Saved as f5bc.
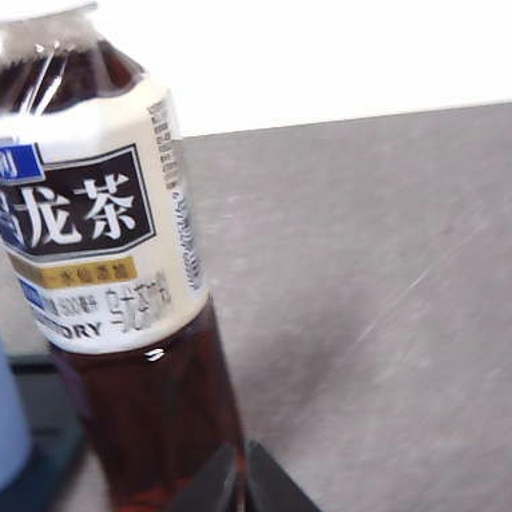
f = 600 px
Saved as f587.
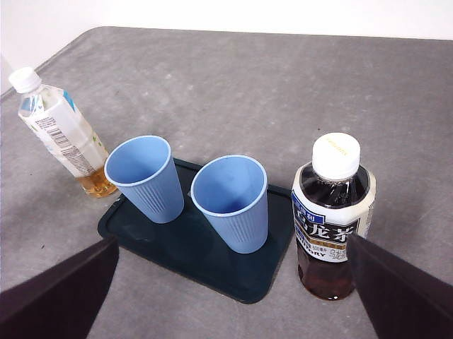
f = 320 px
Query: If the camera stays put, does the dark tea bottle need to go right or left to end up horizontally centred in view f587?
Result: left
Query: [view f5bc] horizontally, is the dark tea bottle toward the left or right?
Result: left
